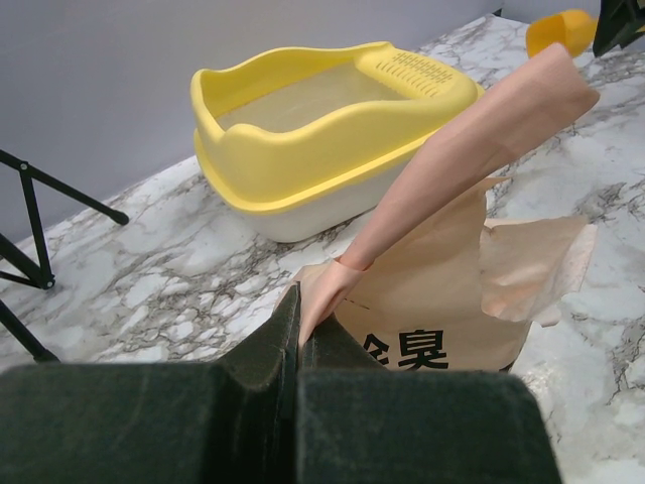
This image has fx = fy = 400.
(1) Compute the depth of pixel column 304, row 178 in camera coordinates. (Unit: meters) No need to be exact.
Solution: Pixel column 304, row 178 sits about 0.42m away.
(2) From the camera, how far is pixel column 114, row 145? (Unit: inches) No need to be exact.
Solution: Estimated at 25in.
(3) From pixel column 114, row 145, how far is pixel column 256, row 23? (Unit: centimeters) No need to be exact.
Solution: The distance is about 30cm.
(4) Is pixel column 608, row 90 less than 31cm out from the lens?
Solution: No
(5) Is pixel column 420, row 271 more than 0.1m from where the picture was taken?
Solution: Yes
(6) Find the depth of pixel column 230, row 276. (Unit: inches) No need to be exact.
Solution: 19in or so.
